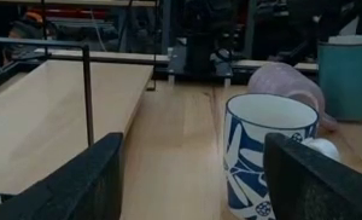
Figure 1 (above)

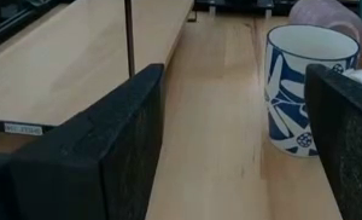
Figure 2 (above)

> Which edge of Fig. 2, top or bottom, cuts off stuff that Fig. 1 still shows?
top
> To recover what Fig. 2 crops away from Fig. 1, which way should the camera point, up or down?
up
